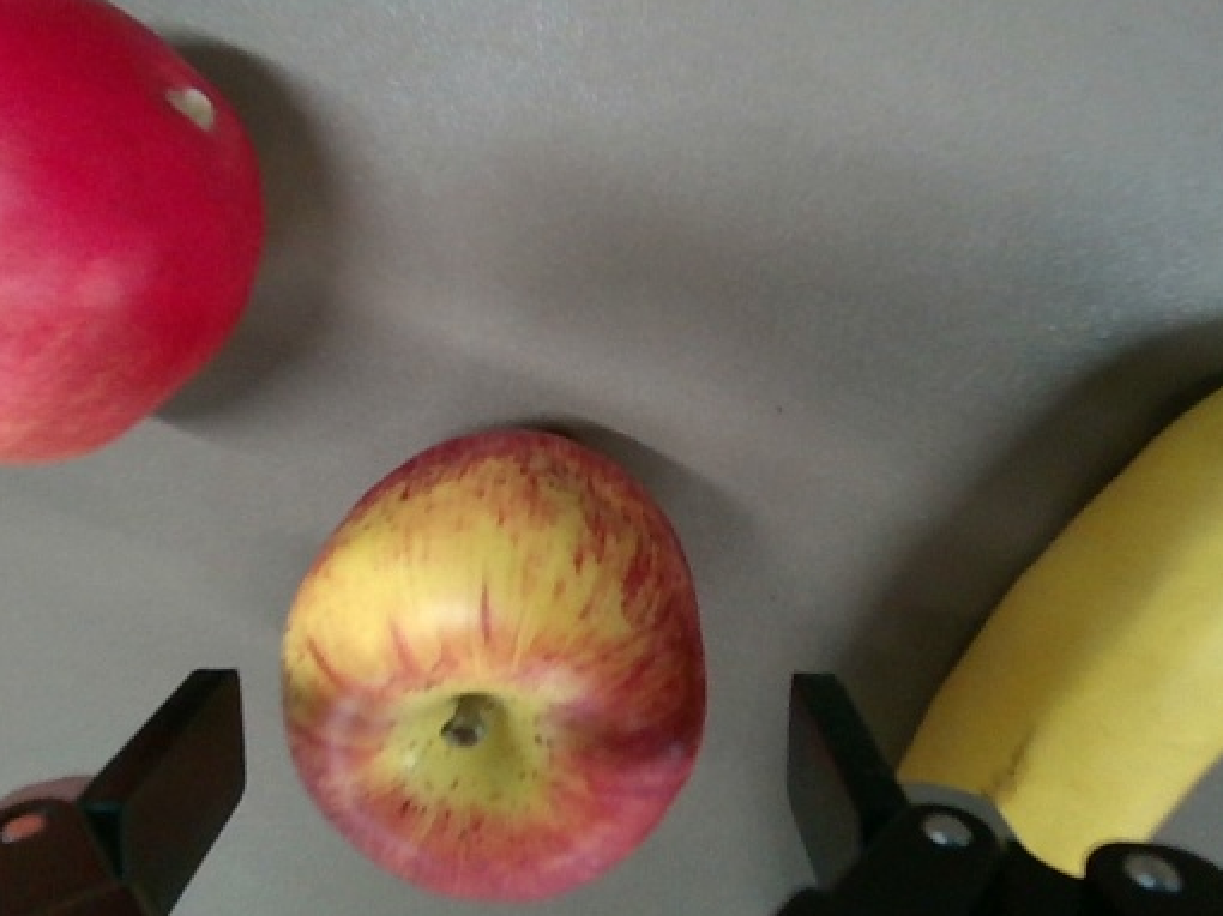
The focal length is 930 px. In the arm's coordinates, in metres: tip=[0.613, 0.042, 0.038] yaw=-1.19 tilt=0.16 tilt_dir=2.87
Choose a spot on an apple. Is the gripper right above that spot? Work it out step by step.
Apple: at (495, 648)
Going straight down, the gripper lands at: (515, 723)
Gap right in the image ≈ 0.001 m
Gap up in the image ≈ 0.027 m
Image right, in the arm's axes = (cos(yaw), sin(yaw)) = (cos(-1.19), sin(-1.19)) = (0.372, -0.928)
Image up, in the arm's axes = (-sin(yaw), cos(yaw)) = (0.928, 0.372)
Move = gap right · image right + gap up · image up = 0.001 · (0.372, -0.928) + 0.027 · (0.928, 0.372) = (0.025, 0.009) m
Target = tip + move = (0.613, 0.042) + (0.025, 0.009) = (0.638, 0.051) m
Distance to move = √(0.025² + 0.009²) = 0.027 m
Lined up (within 0.02 m)? 0.027 ≥ 0.02, so no
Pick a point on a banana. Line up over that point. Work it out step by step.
Banana: at (1176, 607)
Going straight down, the gripper lands at: (515, 723)
Gap right in the image ≈ 0.111 m
Gap up in the image ≈ 0.024 m
Image right, in the arm's axes = (cos(yaw), sin(yaw)) = (cos(-1.19), sin(-1.19)) = (0.372, -0.928)
Image up, in the arm's axes = (-sin(yaw), cos(yaw)) = (0.928, 0.372)
Move = gap right · image right + gap up · image up = 0.111 · (0.372, -0.928) + 0.024 · (0.928, 0.372) = (0.064, -0.094) m
Target = tip + move = (0.613, 0.042) + (0.064, -0.094) = (0.677, -0.052) m
Distance to move = √(0.064² + (-0.094)²) = 0.114 m
Lined up to begin with (within 0.02 m)? 0.114 ≥ 0.02, so no
